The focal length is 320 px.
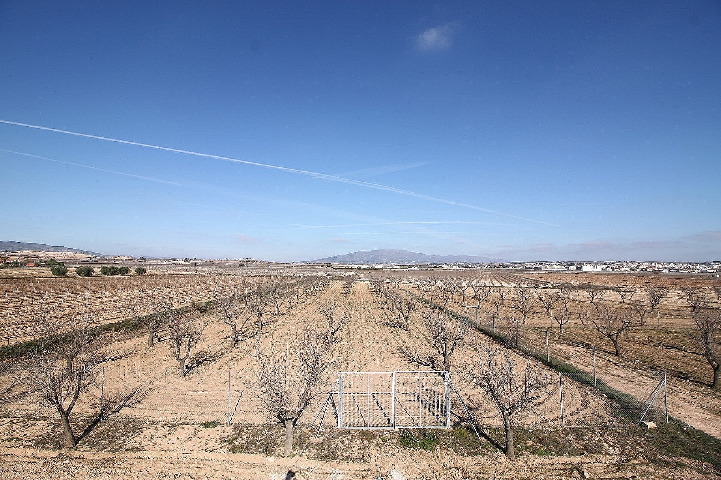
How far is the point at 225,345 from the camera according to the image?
2431 cm

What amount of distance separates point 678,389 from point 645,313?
29560 millimetres

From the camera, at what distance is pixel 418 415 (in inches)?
537

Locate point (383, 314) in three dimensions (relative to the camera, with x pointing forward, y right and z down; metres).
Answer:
(38.19, 2.84, 9.06)

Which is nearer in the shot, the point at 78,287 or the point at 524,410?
the point at 524,410

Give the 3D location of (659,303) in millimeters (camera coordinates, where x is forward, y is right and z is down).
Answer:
(47750, 45212, 9678)

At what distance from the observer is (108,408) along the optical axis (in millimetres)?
13945

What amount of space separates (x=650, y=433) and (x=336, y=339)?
18.3 meters

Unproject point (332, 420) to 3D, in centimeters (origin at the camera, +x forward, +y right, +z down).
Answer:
(1320, -115, 754)

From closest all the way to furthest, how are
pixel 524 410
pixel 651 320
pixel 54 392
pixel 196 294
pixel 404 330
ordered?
pixel 54 392
pixel 524 410
pixel 404 330
pixel 651 320
pixel 196 294

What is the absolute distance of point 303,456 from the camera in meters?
10.7

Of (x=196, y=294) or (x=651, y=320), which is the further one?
(x=196, y=294)

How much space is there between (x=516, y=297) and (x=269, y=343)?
143 feet

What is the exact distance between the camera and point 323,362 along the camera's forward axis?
15.1 metres

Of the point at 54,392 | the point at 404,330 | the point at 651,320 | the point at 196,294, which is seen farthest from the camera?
the point at 196,294

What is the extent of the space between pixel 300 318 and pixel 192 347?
1250cm

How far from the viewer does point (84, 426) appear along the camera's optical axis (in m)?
12.5

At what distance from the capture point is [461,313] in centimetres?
3909

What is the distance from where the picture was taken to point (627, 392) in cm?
1576

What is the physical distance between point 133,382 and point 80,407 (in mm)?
2967

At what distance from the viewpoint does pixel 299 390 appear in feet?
45.5

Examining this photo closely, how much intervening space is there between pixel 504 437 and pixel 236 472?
31.0 feet

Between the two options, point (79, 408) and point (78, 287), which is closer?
point (79, 408)
